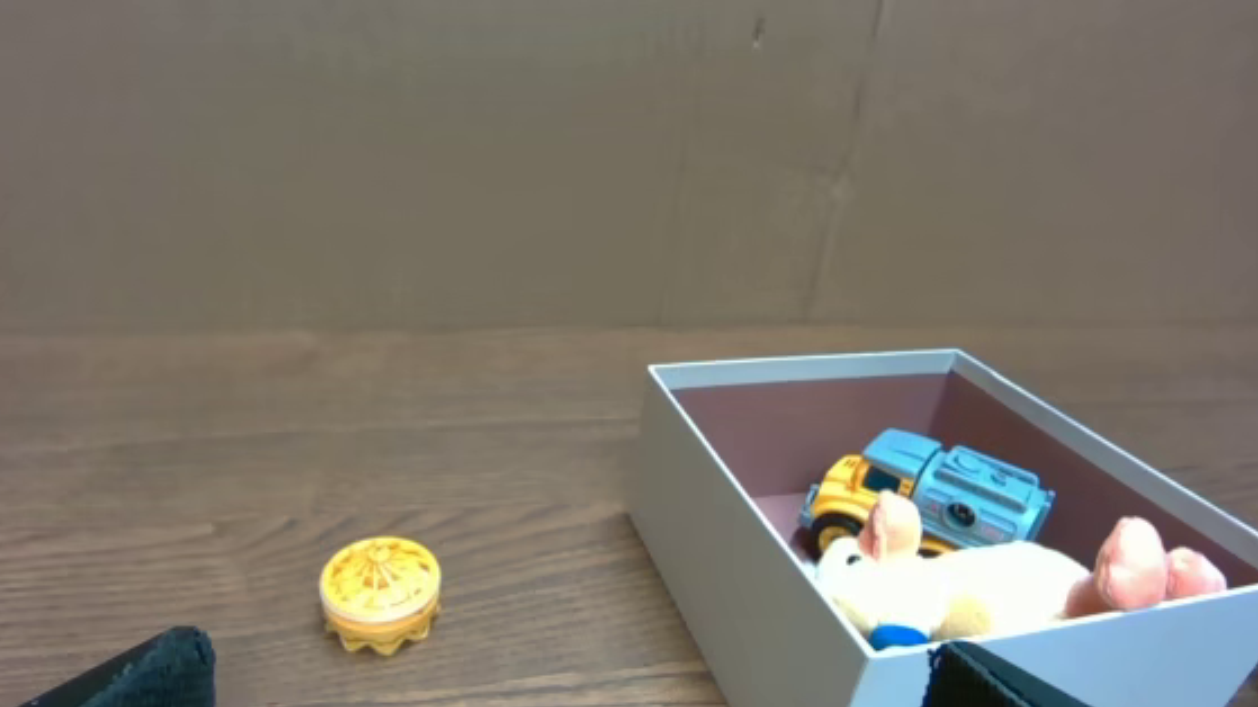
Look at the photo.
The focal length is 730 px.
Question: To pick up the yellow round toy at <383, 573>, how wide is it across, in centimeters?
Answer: 4.9 centimeters

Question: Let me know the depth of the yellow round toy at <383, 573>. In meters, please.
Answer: 0.318 meters

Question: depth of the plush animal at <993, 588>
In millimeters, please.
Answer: 288 millimeters

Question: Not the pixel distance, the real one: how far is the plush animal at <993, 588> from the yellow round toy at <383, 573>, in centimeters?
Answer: 25.1 centimeters

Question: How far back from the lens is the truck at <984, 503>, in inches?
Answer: 13.0 inches

